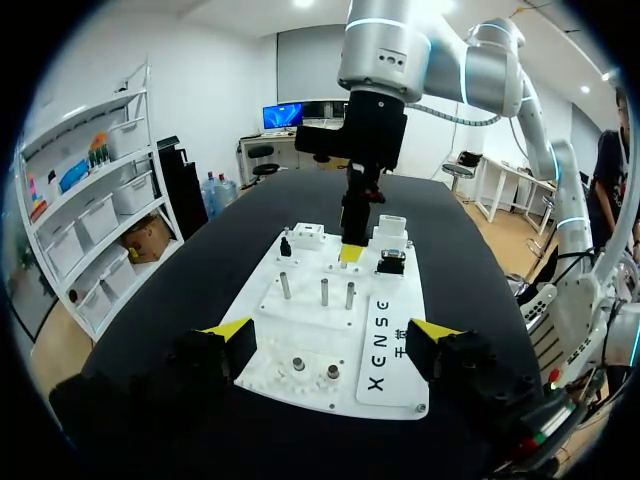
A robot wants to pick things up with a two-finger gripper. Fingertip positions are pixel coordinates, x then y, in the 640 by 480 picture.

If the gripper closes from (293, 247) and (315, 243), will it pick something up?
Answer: No

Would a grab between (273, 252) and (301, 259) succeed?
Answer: Yes

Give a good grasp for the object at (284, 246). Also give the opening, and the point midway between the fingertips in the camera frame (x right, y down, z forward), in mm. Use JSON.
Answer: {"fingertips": [[274, 258], [298, 254]], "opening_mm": 38, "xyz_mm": [-68, 19, 326]}

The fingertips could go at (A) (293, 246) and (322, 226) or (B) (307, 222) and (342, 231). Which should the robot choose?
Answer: A

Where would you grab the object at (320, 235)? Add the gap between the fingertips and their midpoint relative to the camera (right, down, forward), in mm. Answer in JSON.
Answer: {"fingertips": [[290, 244], [325, 228]], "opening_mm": 82, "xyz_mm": [-39, -16, 389]}

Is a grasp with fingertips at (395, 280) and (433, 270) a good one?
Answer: No

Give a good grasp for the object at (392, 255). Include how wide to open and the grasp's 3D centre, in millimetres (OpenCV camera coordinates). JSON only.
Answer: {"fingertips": [[365, 263], [415, 274]], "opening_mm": 77, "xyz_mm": [89, 36, 299]}

